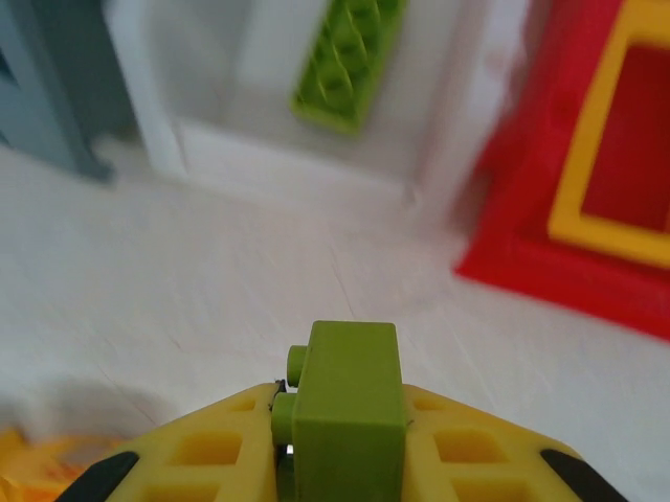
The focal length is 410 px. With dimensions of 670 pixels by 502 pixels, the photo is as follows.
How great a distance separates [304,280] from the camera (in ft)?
0.66

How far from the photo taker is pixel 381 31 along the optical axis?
170 mm

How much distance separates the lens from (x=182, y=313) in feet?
0.68

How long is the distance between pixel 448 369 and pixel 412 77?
139 millimetres

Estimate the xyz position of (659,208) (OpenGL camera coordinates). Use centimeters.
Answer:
(14.7, 2.0, -18.2)

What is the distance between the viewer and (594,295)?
153mm

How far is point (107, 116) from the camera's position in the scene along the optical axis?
161mm

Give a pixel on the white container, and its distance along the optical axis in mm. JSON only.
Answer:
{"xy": [284, 157], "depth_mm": 153}

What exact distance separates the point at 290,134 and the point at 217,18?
0.183 feet

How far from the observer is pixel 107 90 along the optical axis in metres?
0.16

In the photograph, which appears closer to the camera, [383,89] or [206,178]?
[206,178]

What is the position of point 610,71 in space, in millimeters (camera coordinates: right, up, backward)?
(102, 66, -148)

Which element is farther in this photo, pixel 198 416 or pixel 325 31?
pixel 325 31

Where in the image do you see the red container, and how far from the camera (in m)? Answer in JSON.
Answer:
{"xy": [523, 246], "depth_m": 0.149}

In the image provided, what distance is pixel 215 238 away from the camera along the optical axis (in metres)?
0.20

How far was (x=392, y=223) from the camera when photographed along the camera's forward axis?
161 millimetres

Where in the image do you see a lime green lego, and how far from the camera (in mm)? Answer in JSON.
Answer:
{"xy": [348, 402], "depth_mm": 70}

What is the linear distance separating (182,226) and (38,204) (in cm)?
7.8

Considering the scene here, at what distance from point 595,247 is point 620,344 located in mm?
67
